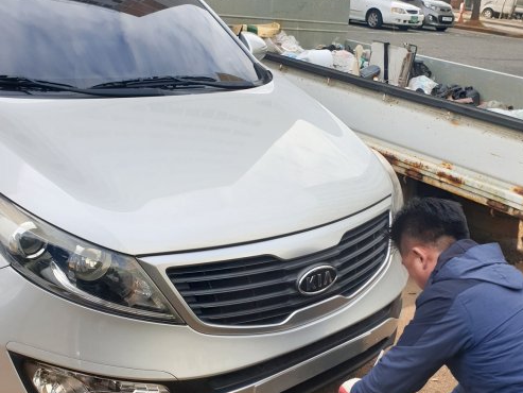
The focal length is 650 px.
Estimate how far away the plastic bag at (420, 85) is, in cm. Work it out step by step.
Edge pixels: (409, 79), (435, 87)
Actual size ≈ 24.9 cm
Size in pixels = √((435 - 409)² + (87 - 79)²) = 27 px
Distance from the camera = focal length · actual size / size in pixels = 650 · 24.9 / 27 = 599.4 cm
